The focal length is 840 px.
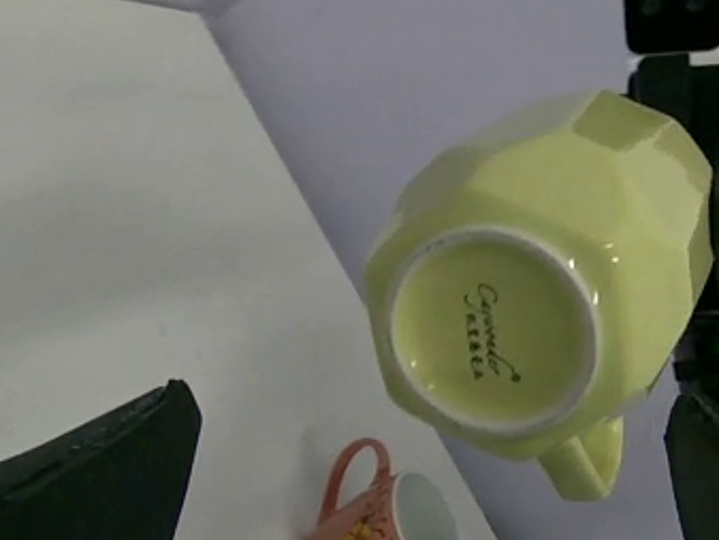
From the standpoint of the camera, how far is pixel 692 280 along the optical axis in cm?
19.9

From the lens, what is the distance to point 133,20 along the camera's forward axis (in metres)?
0.794

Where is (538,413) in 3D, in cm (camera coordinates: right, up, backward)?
(3.9, -3.1, -17.6)

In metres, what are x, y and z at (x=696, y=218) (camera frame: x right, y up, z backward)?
(0.088, 0.013, -0.209)

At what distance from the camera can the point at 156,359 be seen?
606 millimetres

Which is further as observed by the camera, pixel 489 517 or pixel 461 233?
pixel 489 517

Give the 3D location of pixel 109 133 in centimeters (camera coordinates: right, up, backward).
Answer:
(-19.4, 10.7, -69.0)

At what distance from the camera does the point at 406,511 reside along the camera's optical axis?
0.611 metres

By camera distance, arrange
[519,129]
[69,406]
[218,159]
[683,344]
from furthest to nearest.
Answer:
1. [218,159]
2. [69,406]
3. [683,344]
4. [519,129]

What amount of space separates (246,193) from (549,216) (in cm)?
65.3

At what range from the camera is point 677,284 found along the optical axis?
183 mm

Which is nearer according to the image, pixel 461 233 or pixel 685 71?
pixel 461 233

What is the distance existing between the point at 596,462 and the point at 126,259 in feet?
1.521

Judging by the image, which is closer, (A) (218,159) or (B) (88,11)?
(B) (88,11)

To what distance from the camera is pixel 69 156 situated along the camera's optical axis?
2.092ft

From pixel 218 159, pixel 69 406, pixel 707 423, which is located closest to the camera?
pixel 707 423

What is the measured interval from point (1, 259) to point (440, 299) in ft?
1.428

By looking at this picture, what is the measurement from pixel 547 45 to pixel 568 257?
697 mm

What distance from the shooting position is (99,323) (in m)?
0.580

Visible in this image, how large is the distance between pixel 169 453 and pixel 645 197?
0.115 meters

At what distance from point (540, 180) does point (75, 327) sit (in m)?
0.448

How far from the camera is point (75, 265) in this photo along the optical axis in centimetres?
59.0

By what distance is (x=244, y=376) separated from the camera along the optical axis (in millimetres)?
672
